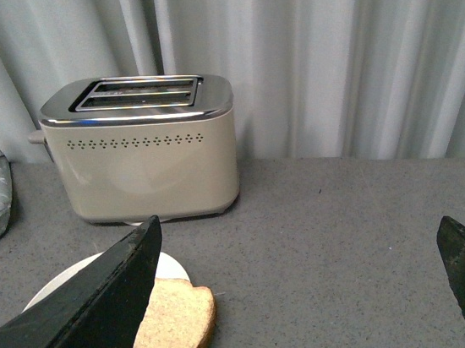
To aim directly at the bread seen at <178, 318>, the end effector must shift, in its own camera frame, down.
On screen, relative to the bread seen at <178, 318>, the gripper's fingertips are higher.
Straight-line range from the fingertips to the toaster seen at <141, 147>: 15 inches.
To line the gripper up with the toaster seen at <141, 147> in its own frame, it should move 7 inches to the left and 6 inches down.
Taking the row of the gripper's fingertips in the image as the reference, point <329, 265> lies below it.
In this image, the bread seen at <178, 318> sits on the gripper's left.
